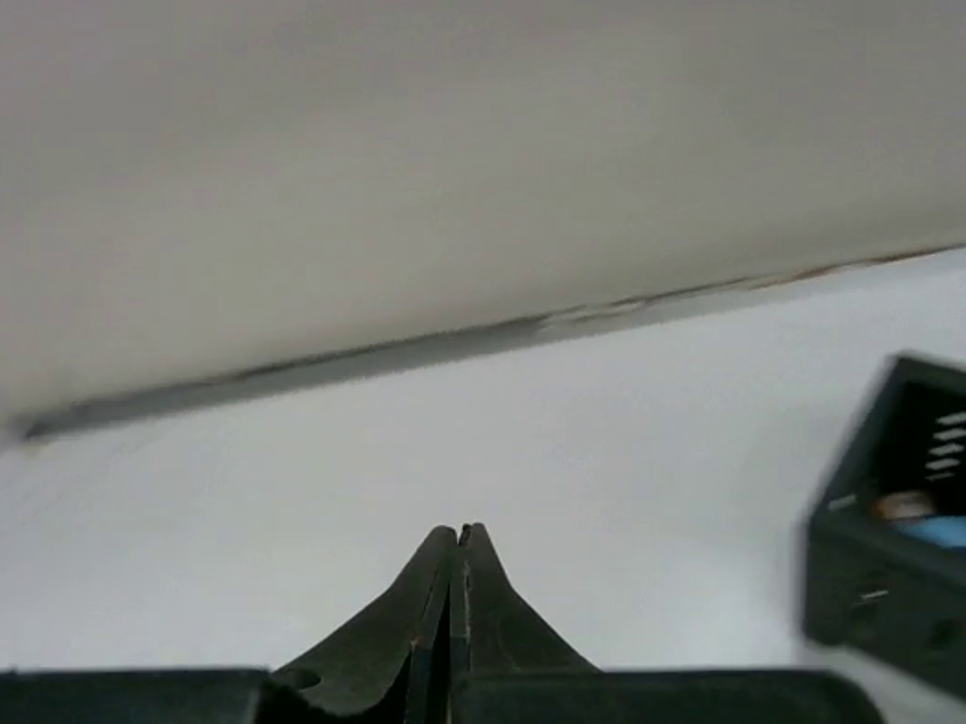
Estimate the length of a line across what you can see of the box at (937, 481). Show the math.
Actual span ≈ 15.6 cm
Edges: (937, 363), (937, 689)
Span in pixels = 689 − 363 = 326 px
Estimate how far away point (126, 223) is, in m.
0.57
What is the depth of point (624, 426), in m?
0.53
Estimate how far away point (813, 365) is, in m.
0.50
